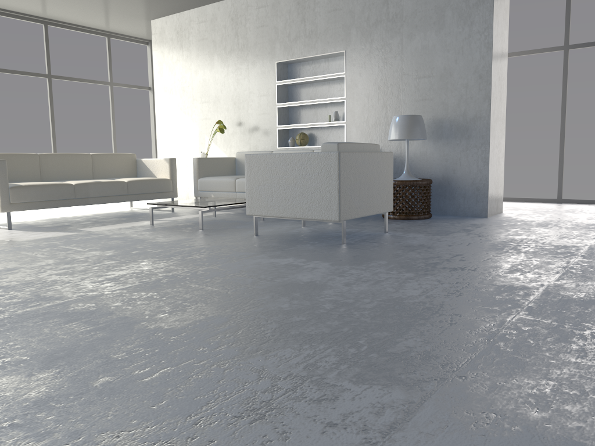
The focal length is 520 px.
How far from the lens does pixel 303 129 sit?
605 cm

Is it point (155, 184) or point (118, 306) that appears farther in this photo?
point (155, 184)

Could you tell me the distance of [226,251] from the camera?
3124 mm

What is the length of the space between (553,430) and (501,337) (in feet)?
1.81

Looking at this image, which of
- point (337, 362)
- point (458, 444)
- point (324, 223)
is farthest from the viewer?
point (324, 223)

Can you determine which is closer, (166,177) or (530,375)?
(530,375)

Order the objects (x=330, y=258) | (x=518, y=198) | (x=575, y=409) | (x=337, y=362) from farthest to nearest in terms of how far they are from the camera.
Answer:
1. (x=518, y=198)
2. (x=330, y=258)
3. (x=337, y=362)
4. (x=575, y=409)

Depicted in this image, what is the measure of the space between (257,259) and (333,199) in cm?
69

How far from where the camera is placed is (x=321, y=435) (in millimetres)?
1022

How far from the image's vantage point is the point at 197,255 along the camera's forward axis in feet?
9.86

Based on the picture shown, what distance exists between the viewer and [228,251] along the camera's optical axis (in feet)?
10.2

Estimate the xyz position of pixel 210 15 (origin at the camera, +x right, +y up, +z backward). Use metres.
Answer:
(-1.09, 2.60, -6.45)

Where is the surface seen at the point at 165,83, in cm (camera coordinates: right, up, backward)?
(-182, 193, -710)

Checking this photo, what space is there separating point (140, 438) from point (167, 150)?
21.5 feet

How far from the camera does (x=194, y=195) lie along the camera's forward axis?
18.9 ft

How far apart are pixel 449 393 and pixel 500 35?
4.31 meters

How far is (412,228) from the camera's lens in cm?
403

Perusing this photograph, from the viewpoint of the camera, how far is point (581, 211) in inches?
198

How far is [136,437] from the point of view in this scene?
1027 mm

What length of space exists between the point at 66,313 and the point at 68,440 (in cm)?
96

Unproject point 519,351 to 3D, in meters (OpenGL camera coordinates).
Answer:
(0.62, -0.36, -1.45)

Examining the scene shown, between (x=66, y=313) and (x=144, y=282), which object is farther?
(x=144, y=282)

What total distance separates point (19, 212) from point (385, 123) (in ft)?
14.0
